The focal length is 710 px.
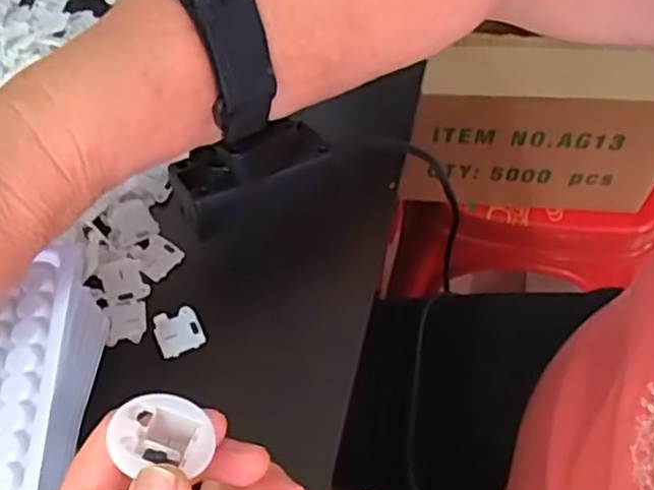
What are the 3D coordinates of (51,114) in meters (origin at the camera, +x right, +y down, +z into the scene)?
(-0.094, -0.044, 0.241)

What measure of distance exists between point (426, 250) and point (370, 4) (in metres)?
0.503

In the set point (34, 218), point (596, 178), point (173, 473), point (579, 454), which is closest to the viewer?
point (173, 473)

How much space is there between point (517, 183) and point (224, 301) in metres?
0.448

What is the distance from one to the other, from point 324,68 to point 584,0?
0.104 meters

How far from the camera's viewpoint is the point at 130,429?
215mm

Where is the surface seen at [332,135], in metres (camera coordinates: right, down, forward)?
(0.002, -0.053, 0.353)

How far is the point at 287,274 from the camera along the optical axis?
371 mm

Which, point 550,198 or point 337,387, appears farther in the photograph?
point 550,198

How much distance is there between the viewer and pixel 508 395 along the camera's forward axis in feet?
1.822

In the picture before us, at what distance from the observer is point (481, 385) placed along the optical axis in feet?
1.835

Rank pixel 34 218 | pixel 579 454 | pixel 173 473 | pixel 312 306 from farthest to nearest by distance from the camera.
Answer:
pixel 312 306
pixel 579 454
pixel 34 218
pixel 173 473

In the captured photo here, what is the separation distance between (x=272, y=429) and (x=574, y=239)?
19.02 inches

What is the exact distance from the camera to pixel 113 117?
9.71 inches

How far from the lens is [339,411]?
15.45 inches

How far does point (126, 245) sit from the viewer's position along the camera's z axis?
0.344 meters

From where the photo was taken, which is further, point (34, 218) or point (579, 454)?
point (579, 454)

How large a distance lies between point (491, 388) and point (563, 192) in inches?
10.27

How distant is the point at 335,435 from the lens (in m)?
0.392

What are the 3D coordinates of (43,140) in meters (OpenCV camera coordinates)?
(-0.095, -0.035, 0.237)

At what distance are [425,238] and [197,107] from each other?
0.521 m

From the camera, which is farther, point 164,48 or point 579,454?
point 579,454

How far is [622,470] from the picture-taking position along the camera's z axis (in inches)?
10.66
